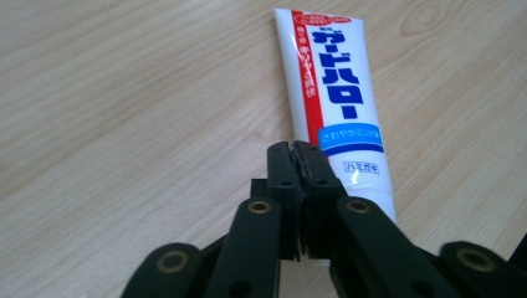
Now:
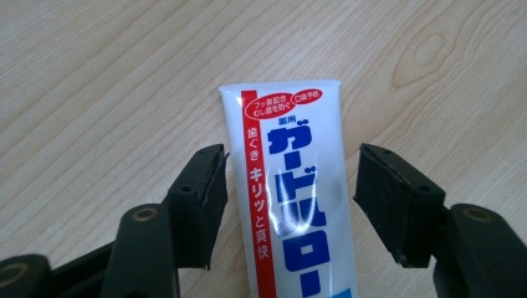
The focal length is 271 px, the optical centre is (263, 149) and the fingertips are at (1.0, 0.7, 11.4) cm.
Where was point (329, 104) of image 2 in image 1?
[356, 28]
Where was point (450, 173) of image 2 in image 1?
[448, 96]
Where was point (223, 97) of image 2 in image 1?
[276, 12]
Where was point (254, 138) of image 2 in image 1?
[302, 32]
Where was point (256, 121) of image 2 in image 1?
[303, 25]
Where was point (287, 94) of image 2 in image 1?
[325, 16]
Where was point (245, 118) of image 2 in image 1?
[295, 22]
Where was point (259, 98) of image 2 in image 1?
[304, 14]
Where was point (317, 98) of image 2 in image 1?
[347, 22]
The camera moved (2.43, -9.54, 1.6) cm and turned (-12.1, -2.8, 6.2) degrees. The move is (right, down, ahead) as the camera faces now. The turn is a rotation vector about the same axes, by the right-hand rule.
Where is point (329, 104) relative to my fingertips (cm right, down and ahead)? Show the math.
Same point in image 1: (356, 28)
Lens distortion: small
With the camera's turn undone = (356, 28) rotated by (12.1, 2.8, -6.2) degrees = (366, -65)
Disparity in y = -65 - 104 = -169 px
Pixels from centre = -65 - 149 = -214 px
Depth = (focal length · move down - pixels from centre · move ahead) / disparity = (271 · (-9.54) - (-214) · 1.6) / (-169) = (-2585.34 - (-342.4)) / (-169) = -2242.94 / (-169) = 13.3 cm
Right of the camera = (x - centre x) · depth / focal length = (329 - 263) · 13.3 / 271 = 3.2 cm
Down from the camera = (y - centre y) · depth / focal length = (104 - 149) · 13.3 / 271 = -2.2 cm
Offset = (right, down, depth) - fingertips = (3.2, -2.2, 13.3) - (1.0, 0.7, 11.4) = (2.2, -2.9, 1.9) cm
Between the fingers? no
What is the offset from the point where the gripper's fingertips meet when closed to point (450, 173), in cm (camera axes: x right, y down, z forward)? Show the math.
Same point in image 1: (448, 96)
Lens distortion: small
With the camera's turn undone = (448, 96) rotated by (12.1, 2.8, -6.2) degrees = (473, 6)
Disparity in y = 6 - 173 = -167 px
Pixels from centre = 6 - 149 = -143 px
Depth = (focal length · move down - pixels from centre · move ahead) / disparity = (271 · (-9.54) - (-143) · 1.6) / (-167) = (-2585.34 - (-228.8)) / (-167) = -2356.54 / (-167) = 14.1 cm
Right of the camera = (x - centre x) · depth / focal length = (450 - 263) · 14.1 / 271 = 9.7 cm
Down from the camera = (y - centre y) · depth / focal length = (173 - 149) · 14.1 / 271 = 1.2 cm
Offset = (right, down, depth) - fingertips = (9.7, 1.2, 14.1) - (1.0, 0.7, 11.4) = (8.7, 0.5, 2.7) cm
Between the fingers? no
